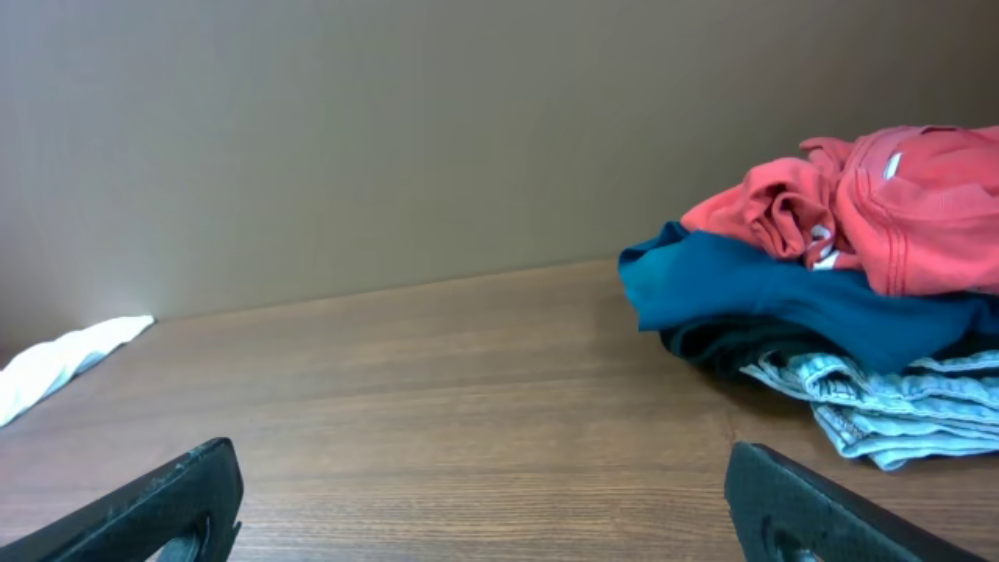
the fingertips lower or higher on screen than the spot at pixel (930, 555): higher
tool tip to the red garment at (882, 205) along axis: 22.6 cm
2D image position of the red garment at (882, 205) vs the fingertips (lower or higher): higher
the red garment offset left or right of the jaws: right: 23.4 cm
